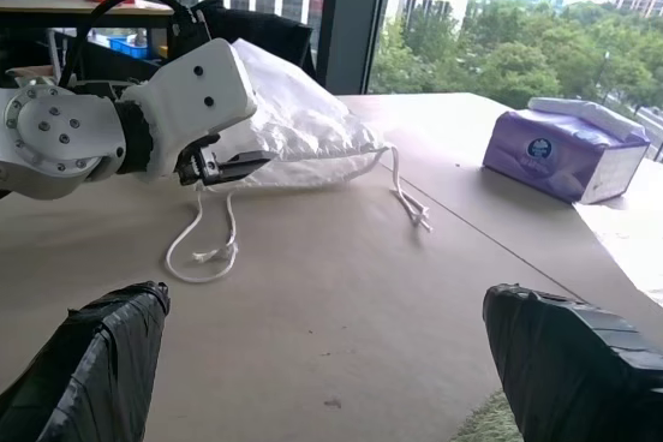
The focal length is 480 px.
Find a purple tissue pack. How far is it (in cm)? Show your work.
Location: (568, 150)
Endpoints: (498, 116), (632, 176)
Apparent size = sqrt((632 - 498)^2 + (176 - 116)^2) = 147 px
Real size: about 14.0 cm
Distance from the camera = focal length * real size / apparent size = 480 * 14.0 / 147 = 45.7 cm
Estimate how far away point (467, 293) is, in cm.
30.5
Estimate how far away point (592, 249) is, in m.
0.38
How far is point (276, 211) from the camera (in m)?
0.38
